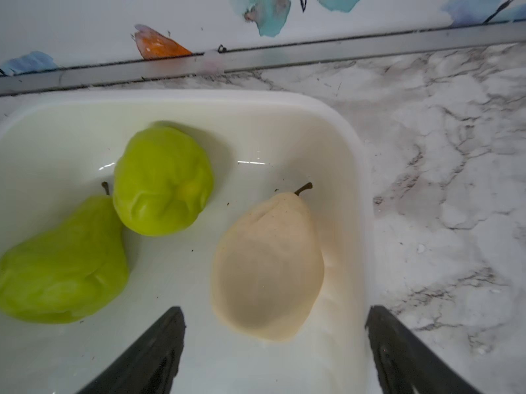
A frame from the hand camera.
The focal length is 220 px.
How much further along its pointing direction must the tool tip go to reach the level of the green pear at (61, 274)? around 3.9 cm
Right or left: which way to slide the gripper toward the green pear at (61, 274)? left
